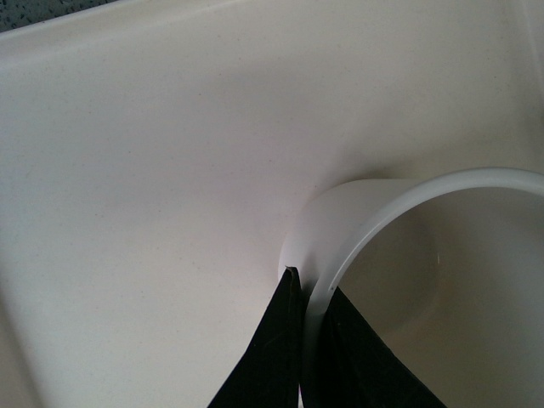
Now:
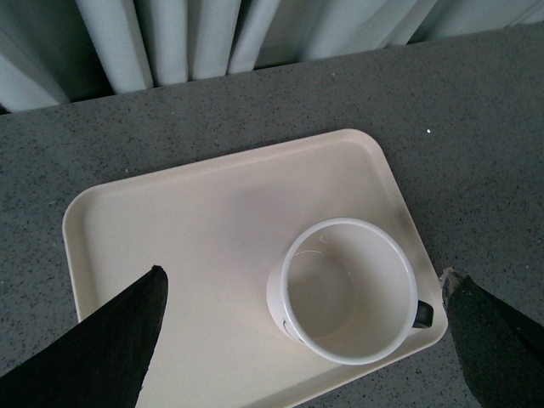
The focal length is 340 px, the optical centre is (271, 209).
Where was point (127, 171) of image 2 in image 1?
[16, 14]
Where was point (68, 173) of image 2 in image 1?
out of view
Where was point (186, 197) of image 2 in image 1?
[137, 71]
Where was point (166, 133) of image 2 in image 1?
out of view
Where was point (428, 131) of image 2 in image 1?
out of view
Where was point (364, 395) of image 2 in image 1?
out of view
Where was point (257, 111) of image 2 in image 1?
out of view
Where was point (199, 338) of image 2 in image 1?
[174, 325]
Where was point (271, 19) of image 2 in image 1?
out of view
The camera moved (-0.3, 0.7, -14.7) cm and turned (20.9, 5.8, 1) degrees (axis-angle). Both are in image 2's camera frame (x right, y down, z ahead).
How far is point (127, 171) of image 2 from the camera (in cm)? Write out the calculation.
Match in image 1: (16, 14)
Lens distortion: small
With the camera's turn undone = (16, 14) rotated by (-20.9, -5.8, -1) degrees = (-6, 151)
Shift in x = -6 - 127 = -133 px
Pixels from centre = -6 - 271 = -277 px
Depth = (focal length * move right - pixels from centre * move ahead) / shift = (340 * (-0.3) - (-277) * (-14.7)) / (-133) = (-102 - 4071.9) / (-133) = -4173.9 / (-133) = 31.4 cm
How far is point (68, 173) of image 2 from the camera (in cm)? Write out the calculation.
Match in image 1: out of view, so can't triangulate
Depth ≈ 30.1 cm
